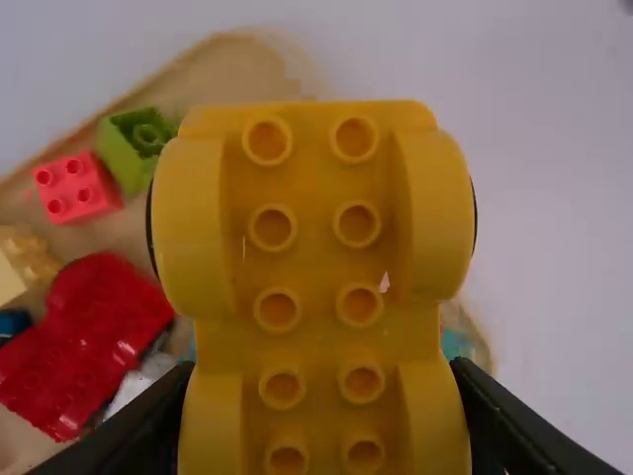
How far does the arm still need to advance before the fingertips are even with the green block @ 133,138? Tell me briefly.

Estimated 13.6 cm.

How far does the arm still need to advance before the fingertips are even with the chunky red block @ 77,190? Tell me briefly.

Estimated 12.5 cm.

Which way should the end effector shift to line up with the green block @ 133,138, left or right? Tell me briefly.

Left, judging by the image.

